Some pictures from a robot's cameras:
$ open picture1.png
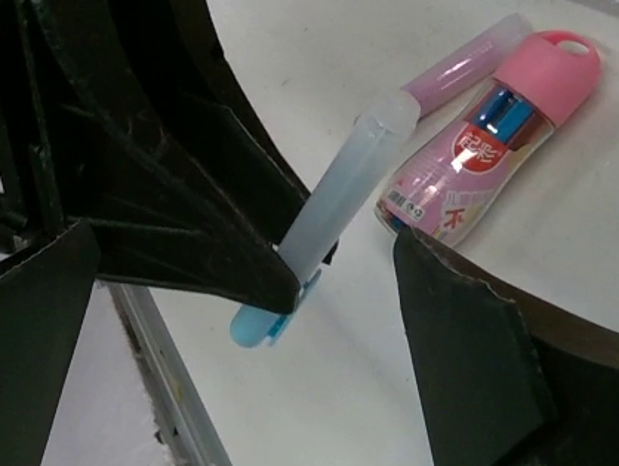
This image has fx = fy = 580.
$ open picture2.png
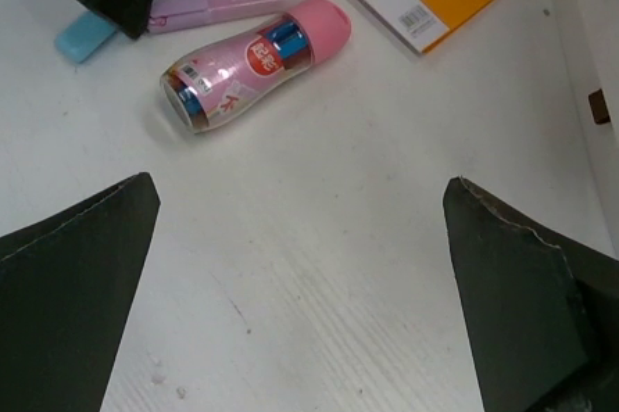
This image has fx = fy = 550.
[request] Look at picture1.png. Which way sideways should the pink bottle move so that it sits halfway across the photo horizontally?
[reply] Left.
